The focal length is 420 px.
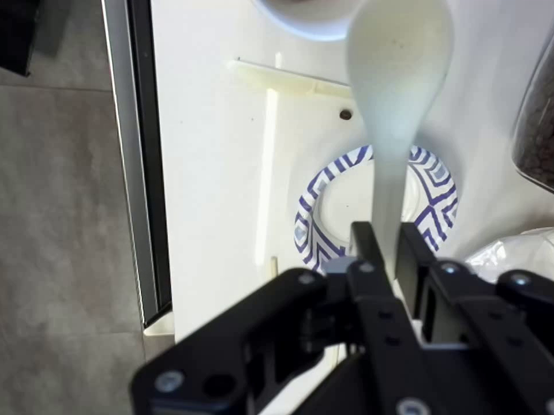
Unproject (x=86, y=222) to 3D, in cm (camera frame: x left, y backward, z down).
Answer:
(60.4, -139.5, 4.7)

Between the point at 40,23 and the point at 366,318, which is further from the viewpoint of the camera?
the point at 40,23

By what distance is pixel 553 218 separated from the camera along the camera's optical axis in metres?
0.43

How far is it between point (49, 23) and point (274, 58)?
988 millimetres

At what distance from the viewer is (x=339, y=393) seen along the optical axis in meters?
0.08

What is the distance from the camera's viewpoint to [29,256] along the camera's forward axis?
1453mm

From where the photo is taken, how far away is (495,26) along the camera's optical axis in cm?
32.2

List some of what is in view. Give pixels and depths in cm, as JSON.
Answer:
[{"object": "spoon", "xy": [393, 116], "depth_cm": 16.3}]

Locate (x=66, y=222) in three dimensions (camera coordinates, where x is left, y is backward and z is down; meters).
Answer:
(0.663, -1.389, 0.047)

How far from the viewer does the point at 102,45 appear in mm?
1110

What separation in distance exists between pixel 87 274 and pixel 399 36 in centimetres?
155.4

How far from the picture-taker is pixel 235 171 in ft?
1.21

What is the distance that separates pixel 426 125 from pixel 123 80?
10.57 inches

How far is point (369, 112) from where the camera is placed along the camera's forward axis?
0.17m

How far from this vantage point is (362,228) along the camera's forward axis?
160 mm

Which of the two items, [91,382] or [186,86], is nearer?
[186,86]

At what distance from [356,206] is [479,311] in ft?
1.01

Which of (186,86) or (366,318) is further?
(186,86)
